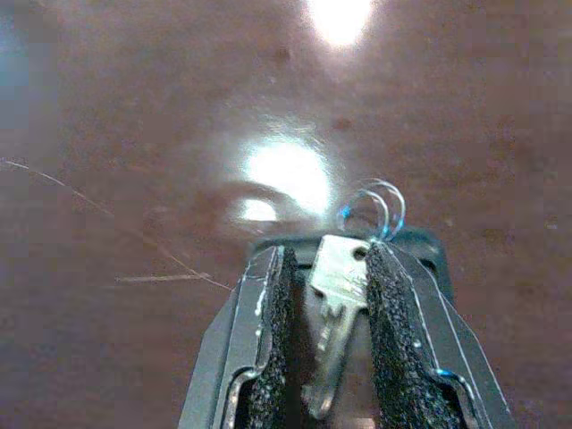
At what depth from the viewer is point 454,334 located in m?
0.064

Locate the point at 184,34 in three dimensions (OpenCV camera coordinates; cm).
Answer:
(-5.0, -8.8, 17.7)

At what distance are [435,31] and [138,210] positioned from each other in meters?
0.142

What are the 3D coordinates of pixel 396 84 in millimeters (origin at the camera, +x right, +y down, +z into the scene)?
(44, -52, 146)

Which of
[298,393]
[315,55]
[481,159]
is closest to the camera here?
[298,393]

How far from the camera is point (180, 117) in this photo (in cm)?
15.7

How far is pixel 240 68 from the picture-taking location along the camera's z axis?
164 millimetres

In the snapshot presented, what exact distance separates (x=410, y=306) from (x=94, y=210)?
4.87 inches

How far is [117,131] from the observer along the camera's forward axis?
0.158 metres

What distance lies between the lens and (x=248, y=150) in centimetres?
14.4

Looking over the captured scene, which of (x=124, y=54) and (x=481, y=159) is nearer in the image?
(x=481, y=159)

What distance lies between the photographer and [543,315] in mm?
103

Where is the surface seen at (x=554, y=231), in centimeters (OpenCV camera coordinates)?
(8.3, 0.6, 11.2)

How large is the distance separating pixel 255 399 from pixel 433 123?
0.116 metres

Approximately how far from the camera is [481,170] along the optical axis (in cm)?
12.4

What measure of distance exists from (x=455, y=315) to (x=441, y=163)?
0.074m

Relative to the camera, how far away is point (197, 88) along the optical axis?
0.162 metres

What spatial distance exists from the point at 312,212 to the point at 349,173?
0.020 m

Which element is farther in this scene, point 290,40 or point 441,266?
point 290,40

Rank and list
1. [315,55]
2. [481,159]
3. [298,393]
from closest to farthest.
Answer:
[298,393]
[481,159]
[315,55]

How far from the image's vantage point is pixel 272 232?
127 millimetres

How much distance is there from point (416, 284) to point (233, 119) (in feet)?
0.351
